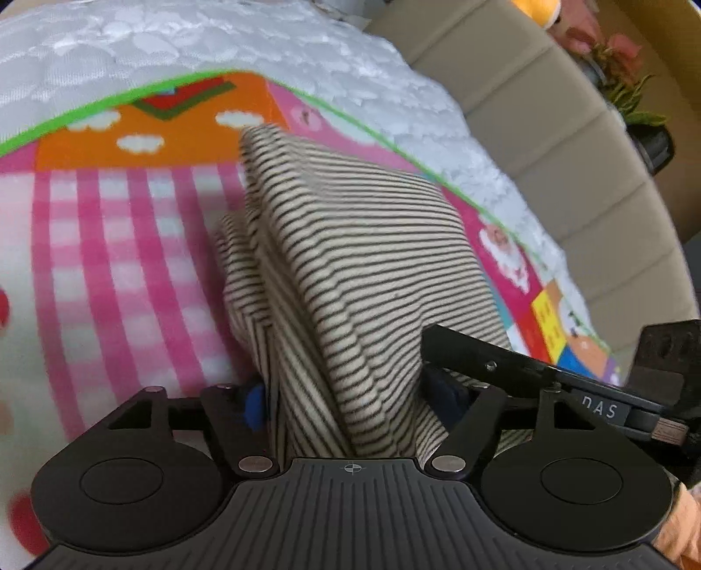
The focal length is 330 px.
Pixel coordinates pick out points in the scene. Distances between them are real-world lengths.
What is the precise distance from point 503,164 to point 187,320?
744 millimetres

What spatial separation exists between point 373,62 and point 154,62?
405 mm

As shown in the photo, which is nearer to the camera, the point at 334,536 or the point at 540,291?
the point at 334,536

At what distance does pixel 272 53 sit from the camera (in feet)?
0.991

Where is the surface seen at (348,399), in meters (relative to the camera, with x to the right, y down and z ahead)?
(-0.001, 0.035, 0.103)

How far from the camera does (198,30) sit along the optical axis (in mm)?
240

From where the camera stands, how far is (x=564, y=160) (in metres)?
0.586

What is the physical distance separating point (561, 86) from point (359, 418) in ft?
2.598

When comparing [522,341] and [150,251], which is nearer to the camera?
[150,251]

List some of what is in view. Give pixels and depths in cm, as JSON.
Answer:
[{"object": "white textured bedspread", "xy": [307, 48], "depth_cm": 36.4}, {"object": "beige padded headboard", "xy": [548, 123], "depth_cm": 56.8}, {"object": "colourful play mat", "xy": [132, 228], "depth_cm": 13.6}]

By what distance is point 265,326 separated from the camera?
0.123 metres

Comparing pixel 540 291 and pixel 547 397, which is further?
pixel 540 291

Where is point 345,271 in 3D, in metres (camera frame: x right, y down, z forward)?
(-0.002, -0.007, 0.116)

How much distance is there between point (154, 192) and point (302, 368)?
0.428 ft

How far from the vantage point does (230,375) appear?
0.465 feet

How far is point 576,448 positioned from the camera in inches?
2.23

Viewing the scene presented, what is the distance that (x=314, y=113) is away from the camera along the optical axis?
272 millimetres

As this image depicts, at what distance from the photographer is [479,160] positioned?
0.575 m
